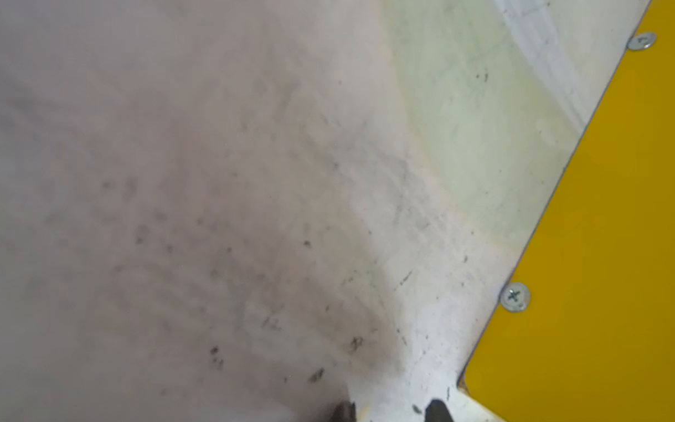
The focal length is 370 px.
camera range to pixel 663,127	12.4 centimetres
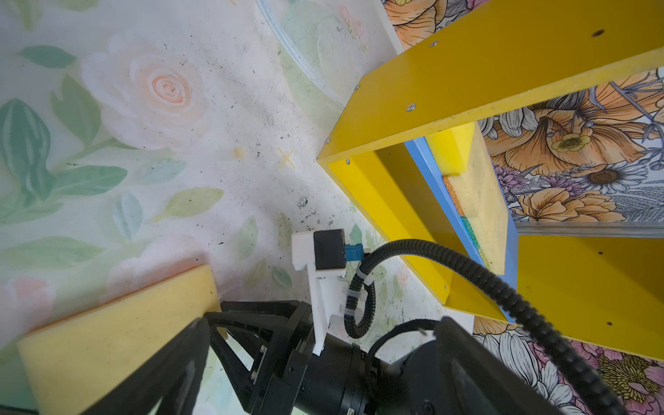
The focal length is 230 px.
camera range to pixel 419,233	50.5 centimetres
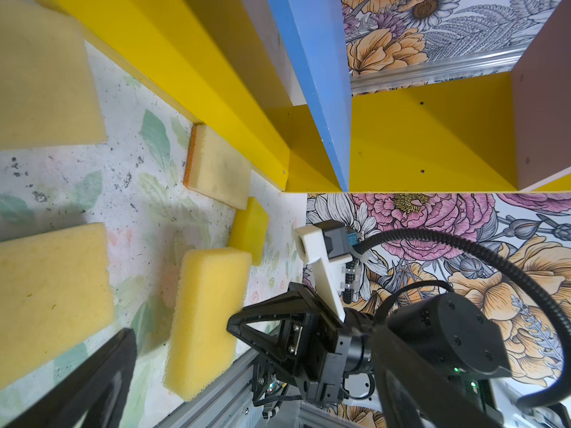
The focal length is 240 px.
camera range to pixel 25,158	12.3 centimetres
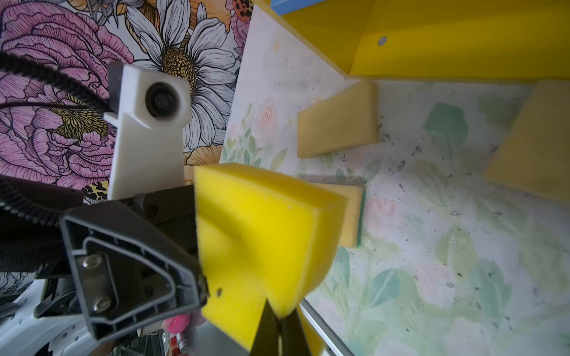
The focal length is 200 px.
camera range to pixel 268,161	40.2 centimetres
